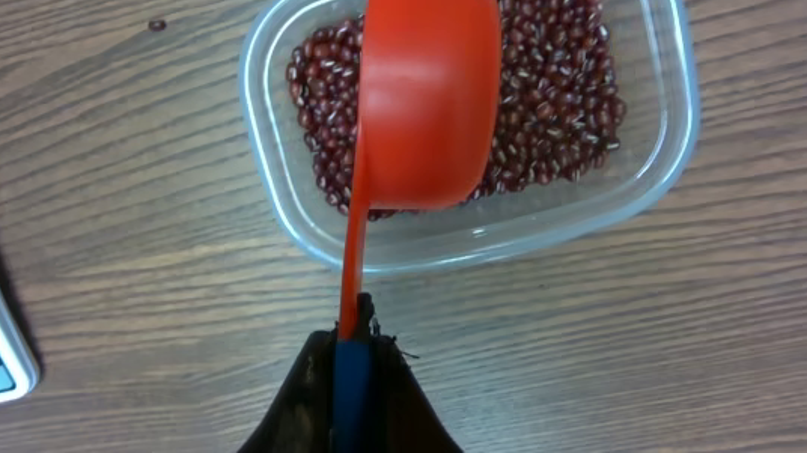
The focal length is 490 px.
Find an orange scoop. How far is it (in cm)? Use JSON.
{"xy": [431, 39], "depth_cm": 9.7}
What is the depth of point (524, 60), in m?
0.209
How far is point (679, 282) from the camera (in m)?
0.253
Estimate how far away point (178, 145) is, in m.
0.260
